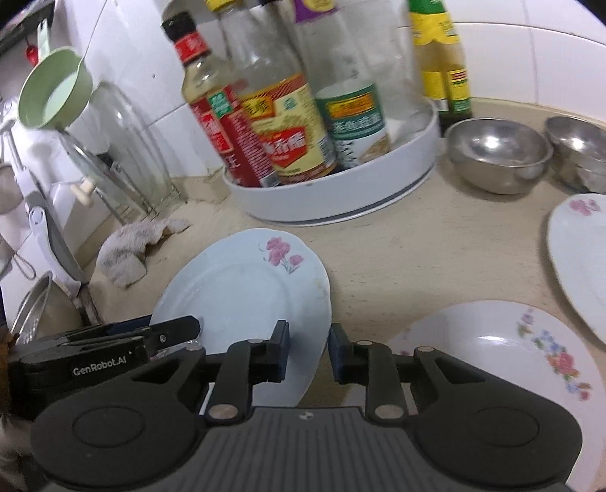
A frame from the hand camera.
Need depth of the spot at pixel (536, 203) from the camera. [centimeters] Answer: 20.5
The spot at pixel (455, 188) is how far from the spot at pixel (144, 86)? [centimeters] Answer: 45.4
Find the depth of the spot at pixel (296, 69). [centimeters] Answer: 19.7
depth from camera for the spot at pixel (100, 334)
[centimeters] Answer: 19.4
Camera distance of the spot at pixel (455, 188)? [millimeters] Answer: 260
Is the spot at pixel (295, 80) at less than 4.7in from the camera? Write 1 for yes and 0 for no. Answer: 0
